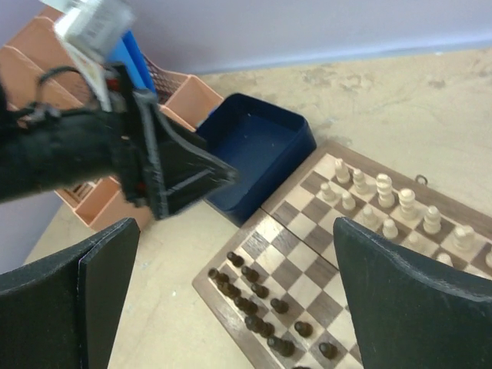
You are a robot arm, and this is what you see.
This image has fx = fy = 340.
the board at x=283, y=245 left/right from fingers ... 59 millimeters right.
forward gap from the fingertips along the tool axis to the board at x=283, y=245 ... 131 millimeters.
